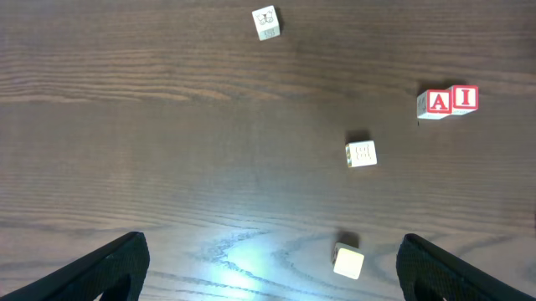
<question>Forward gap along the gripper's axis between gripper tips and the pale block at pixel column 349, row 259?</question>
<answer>6.5 in.</answer>
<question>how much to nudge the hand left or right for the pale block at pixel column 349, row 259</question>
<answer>3.8 in to the right.</answer>
